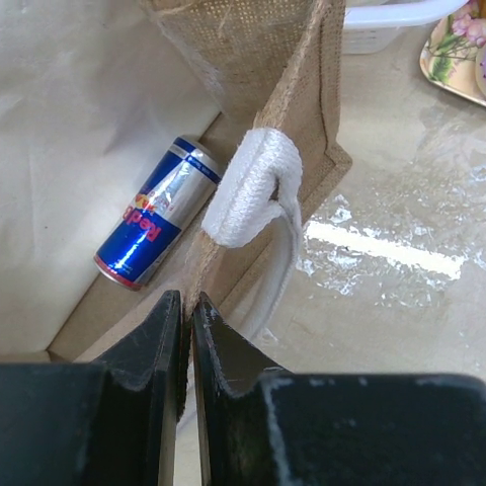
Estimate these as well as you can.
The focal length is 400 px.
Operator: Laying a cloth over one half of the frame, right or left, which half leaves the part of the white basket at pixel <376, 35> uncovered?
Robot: Left.
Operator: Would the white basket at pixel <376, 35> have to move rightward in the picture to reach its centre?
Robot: No.
